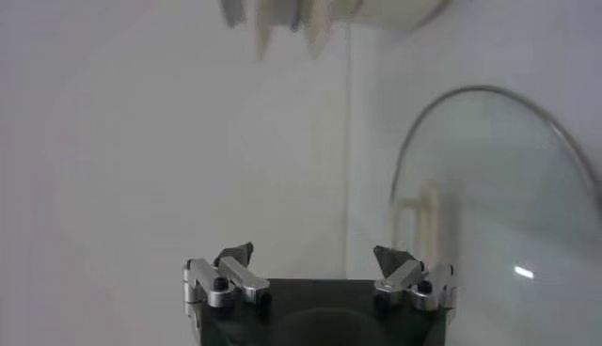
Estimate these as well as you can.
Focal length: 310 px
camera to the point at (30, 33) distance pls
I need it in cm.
I'd say 60.0 cm.
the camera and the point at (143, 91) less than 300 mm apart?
nope
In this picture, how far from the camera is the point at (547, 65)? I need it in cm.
It's roughly 20.9 cm from the lens.
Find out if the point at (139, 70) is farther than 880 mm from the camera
nope
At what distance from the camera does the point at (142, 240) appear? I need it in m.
It's about 0.666 m away.
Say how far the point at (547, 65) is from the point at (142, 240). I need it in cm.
Around 71.6 cm.
